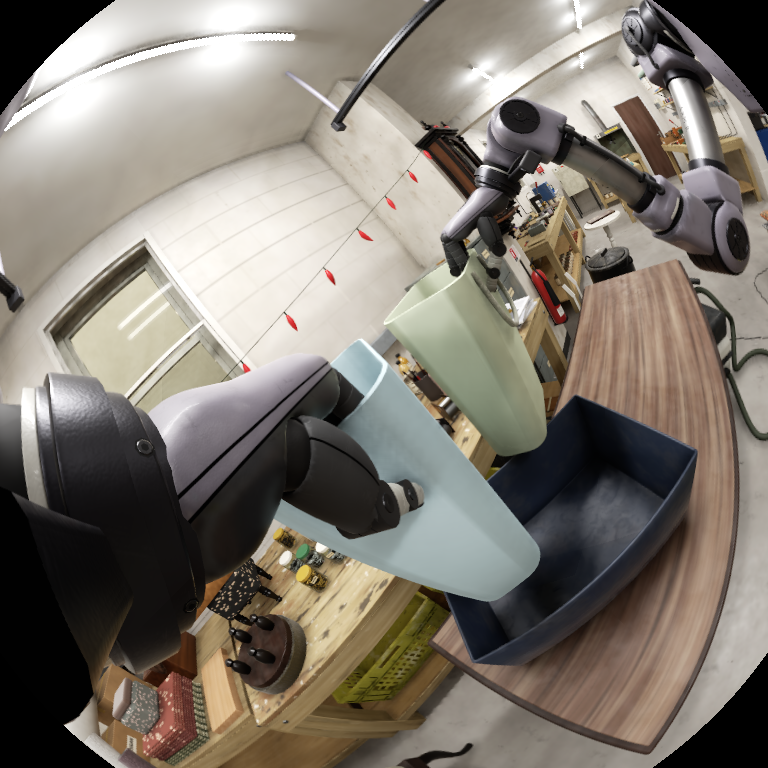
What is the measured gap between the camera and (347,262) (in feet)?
6.281

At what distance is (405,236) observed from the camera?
2159 mm

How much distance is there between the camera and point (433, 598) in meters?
1.098

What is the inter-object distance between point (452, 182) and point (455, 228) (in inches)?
73.20

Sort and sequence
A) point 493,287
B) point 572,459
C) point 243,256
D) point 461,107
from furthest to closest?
point 461,107 → point 243,256 → point 572,459 → point 493,287

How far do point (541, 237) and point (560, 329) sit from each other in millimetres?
1042

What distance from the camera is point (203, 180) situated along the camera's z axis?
1355 millimetres

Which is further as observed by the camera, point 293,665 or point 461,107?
point 461,107

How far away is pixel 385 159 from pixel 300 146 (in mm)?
867

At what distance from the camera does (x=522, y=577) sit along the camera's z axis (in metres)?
0.238

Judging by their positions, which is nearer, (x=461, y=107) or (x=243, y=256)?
(x=243, y=256)

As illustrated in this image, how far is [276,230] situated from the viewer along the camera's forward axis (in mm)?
1642

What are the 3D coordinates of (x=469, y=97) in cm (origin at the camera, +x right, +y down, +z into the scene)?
(126.5, -423.9, 248.7)

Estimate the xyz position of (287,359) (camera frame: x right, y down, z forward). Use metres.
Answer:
(-0.038, -0.010, 0.106)

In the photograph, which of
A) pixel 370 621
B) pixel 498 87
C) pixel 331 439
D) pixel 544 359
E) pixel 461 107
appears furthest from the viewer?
pixel 461 107

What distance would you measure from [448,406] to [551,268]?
3.564m

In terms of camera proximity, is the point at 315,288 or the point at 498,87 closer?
the point at 315,288

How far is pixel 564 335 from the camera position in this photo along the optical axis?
220.9 centimetres

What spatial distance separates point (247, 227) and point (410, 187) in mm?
1224

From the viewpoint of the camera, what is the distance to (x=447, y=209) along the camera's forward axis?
5.796 feet

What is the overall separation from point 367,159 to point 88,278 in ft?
7.071

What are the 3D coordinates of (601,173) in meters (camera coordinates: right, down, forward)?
(0.236, -0.228, 0.179)

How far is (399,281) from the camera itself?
7.060ft
